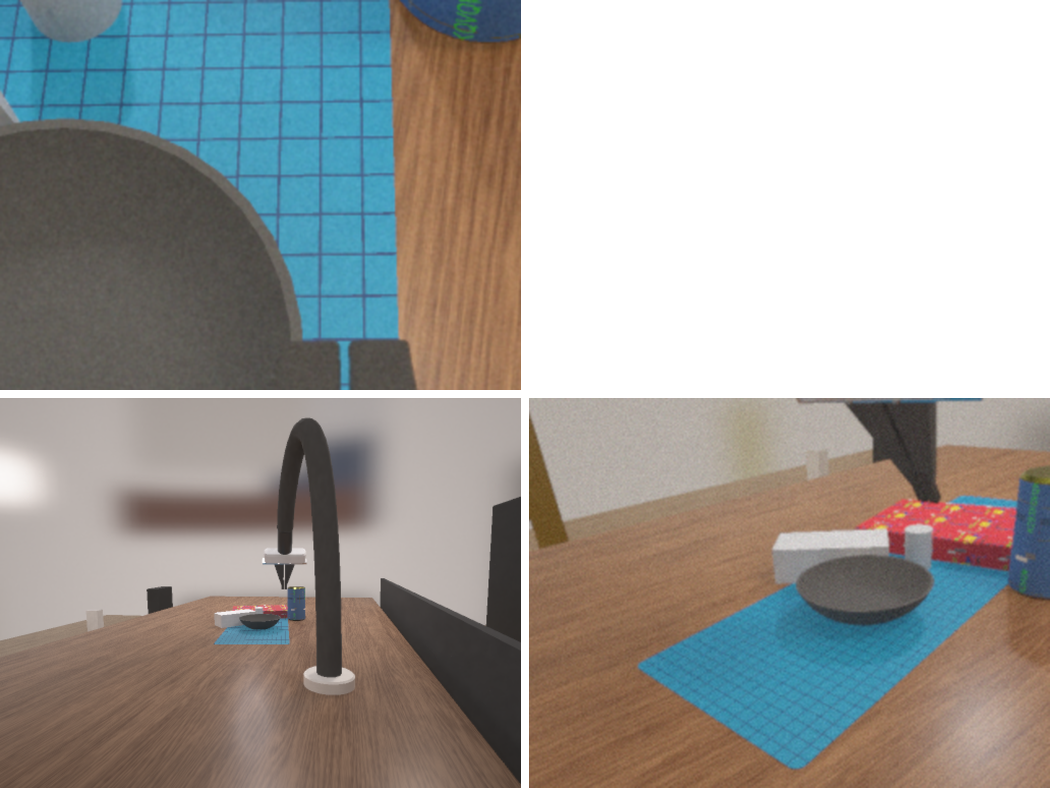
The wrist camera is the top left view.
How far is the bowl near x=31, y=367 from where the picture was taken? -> 25.8 centimetres.
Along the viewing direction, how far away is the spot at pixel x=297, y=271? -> 26.4 centimetres.
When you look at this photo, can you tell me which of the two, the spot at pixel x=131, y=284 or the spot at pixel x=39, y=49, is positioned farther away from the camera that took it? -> The spot at pixel x=39, y=49.
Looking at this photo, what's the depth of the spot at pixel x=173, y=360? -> 25.4 centimetres.
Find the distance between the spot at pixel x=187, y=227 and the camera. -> 25.5 centimetres.
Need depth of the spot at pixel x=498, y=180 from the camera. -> 26.9 centimetres.
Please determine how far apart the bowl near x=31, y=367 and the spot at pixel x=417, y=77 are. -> 14.8 centimetres.
